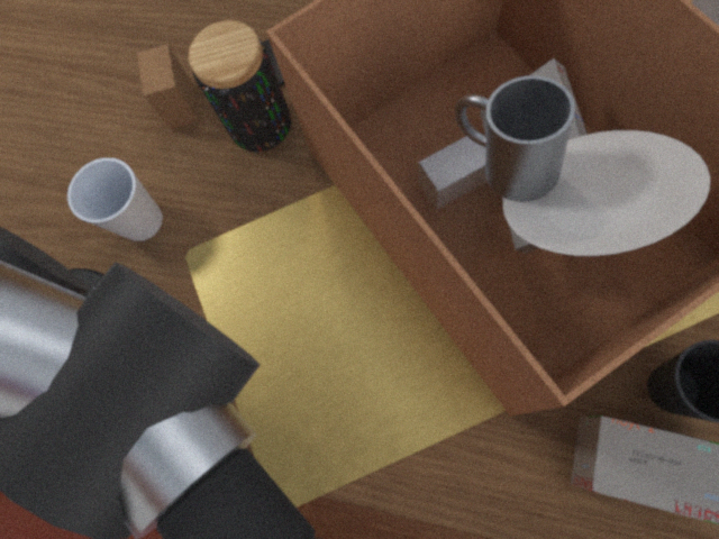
### Depth reading at the plate at <615, 194>? Reply in plain English.
The estimated depth of the plate at <615, 194> from the camera is 47.1 cm.

### Out of the jar at <240, 84> and the point at <537, 164>, which one is the farther away? Reply in plain English.
Between the point at <537, 164> and the jar at <240, 84>, the one that lies farther from the camera is the jar at <240, 84>.

### depth from camera for the box at <453, 172>
Reply in plain English.
The distance between the camera and the box at <453, 172> comes out to 60.8 cm.

### Which is at less depth: the point at <82, 345> or the cup at <692, 382>? Reply in plain English.
From the camera's viewpoint, the closer of the point at <82, 345> and the cup at <692, 382> is the point at <82, 345>.

### Of the two, the point at <312, 164> and the point at <540, 238>, which one is farther back? Reply in plain English.
When the point at <312, 164> and the point at <540, 238> are compared by camera distance, the farther is the point at <312, 164>.

### Give me the range from the camera to the point at <686, 385>. Reply in plain English.
The point at <686, 385> is at a depth of 57.0 cm.

